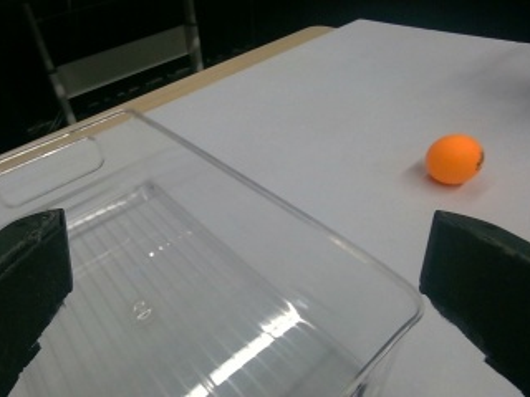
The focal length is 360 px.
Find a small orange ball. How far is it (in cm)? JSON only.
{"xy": [456, 153], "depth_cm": 28.0}
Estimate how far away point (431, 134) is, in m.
0.362
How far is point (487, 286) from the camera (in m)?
0.063
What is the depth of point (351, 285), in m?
0.182
